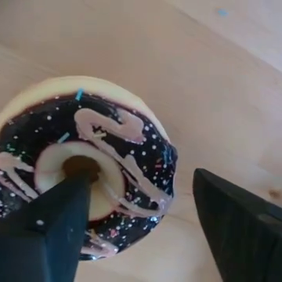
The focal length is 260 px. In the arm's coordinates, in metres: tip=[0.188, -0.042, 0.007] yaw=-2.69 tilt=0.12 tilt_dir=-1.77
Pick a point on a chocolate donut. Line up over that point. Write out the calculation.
Chocolate donut: pixel (78, 165)
Spot straight below the gripper: (146, 184)
Offset right in the picture ≈ -0.027 m
Offset up in the picture ≈ 0.012 m
Picture right, in the arm's axes = (cos(yaw), sin(yaw)) = (cos(-2.69), sin(-2.69)) = (-0.900, -0.436)
Picture up, in the arm's axes = (-sin(yaw), cos(yaw)) = (0.436, -0.900)
Move = offset right · picture right + offset up · picture up = -0.027 · (-0.900, -0.436) + 0.012 · (0.436, -0.900) = (0.030, 0.001) m
Target = tip + move = (0.188, -0.042) + (0.030, 0.001) = (0.218, -0.041) m
Length of the move = √(0.030² + 0.001²) = 0.030 m
Lined up before the move (within 0.02 m)? 0.030 ≥ 0.02, so no
